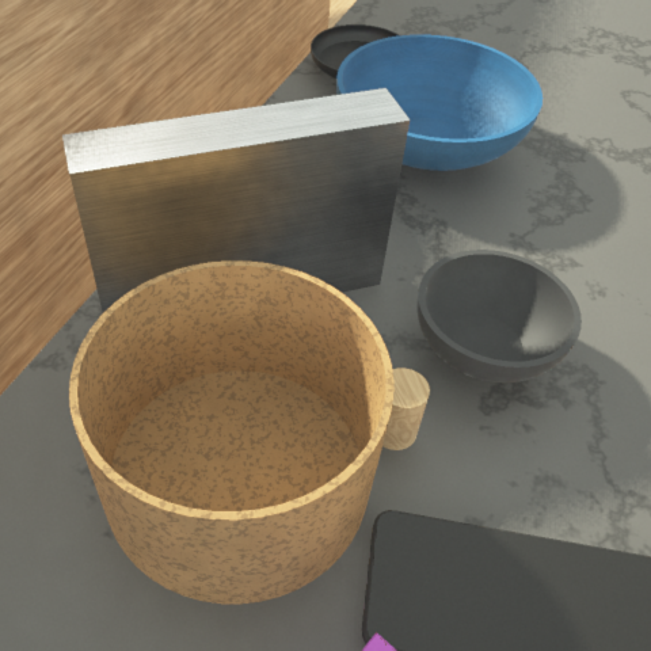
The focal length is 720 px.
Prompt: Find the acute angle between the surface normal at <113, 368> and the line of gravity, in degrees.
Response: around 90 degrees

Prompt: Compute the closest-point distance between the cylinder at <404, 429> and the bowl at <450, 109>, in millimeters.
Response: around 213 mm

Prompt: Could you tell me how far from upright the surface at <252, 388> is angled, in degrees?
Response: around 90 degrees

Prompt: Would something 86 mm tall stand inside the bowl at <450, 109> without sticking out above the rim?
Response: no

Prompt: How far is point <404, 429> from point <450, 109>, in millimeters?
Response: around 370 mm

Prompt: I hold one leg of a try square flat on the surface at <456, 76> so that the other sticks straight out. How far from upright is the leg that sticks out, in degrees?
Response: around 53 degrees

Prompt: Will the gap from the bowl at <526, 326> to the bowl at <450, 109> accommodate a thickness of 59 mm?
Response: yes

